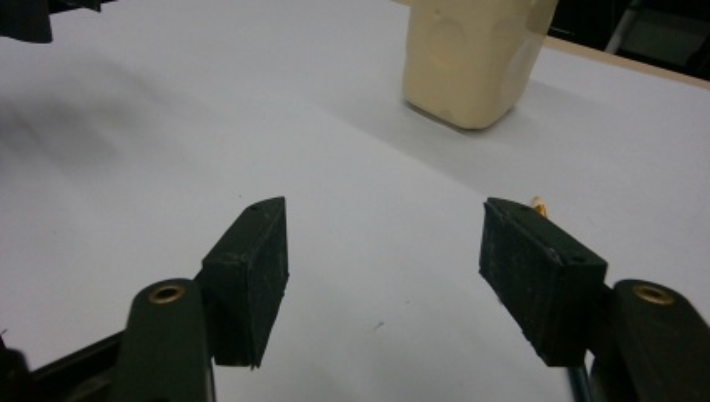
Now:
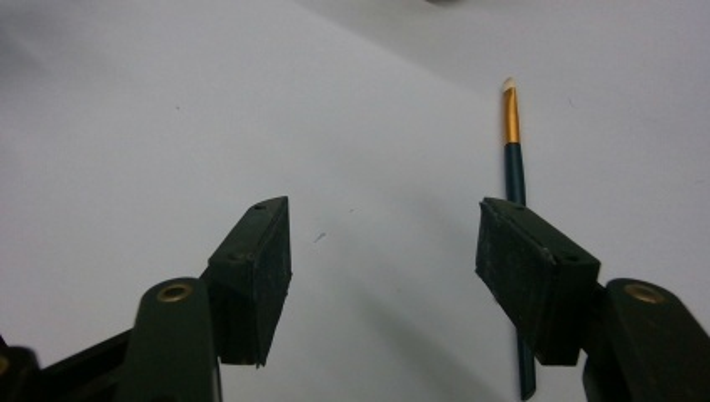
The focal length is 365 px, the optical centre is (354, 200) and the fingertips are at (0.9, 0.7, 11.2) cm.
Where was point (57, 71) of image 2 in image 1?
[129, 156]
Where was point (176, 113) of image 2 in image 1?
[237, 200]
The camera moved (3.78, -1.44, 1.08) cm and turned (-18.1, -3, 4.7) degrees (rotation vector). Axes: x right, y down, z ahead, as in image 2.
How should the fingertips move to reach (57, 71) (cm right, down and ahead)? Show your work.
In image 1: (129, 156)
Lens distortion: small
Without the rotation = (129, 156) rotated by (18.1, 3, -4.7) degrees = (129, 54)
Disparity in x = 129 − 57 = 72 px
Pixels from centre = 129 − 354 = -225 px
Depth = (focal length × move right − pixels from centre × move ahead) ÷ disparity = (365 × 3.78 − (-225) × 1.08) ÷ 72 = (1379.7 − (-243)) ÷ 72 = 1622.7 ÷ 72 = 22.5 cm
Right of the camera ≈ -18.5 cm
Down from the camera ≈ -8.0 cm
Offset = (right, down, depth) − fingertips = (-18.5, -8.0, 22.5) − (0.9, 0.7, 11.2) = (-19.4, -8.7, 11.3) cm
If I closed now, would that point be between the fingertips? no
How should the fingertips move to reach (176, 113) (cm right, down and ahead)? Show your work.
In image 1: (237, 200)
Lens distortion: small
Without the rotation = (237, 200) rotated by (18.1, 3, -4.7) degrees = (248, 91)
Disparity in x = 248 − 176 = 72 px
Pixels from centre = 248 − 354 = -106 px
Depth = (focal length × move right − pixels from centre × move ahead) ÷ disparity = (365 × 3.78 − (-106) × 1.08) ÷ 72 = (1379.7 − (-114.48)) ÷ 72 = 1494.18 ÷ 72 = 20.8 cm
Right of the camera = (x − centre x) × depth ÷ focal length = (176 − 354) × 20.8 ÷ 365 = -10.1 cm
Down from the camera = (y − centre y) × depth ÷ focal length = (113 − 200) × 20.8 ÷ 365 = -5.0 cm
Offset = (right, down, depth) − fingertips = (-10.1, -5.0, 20.8) − (0.9, 0.7, 11.2) = (-11.0, -5.7, 9.6) cm
If I closed now, would that point be between the fingertips? no
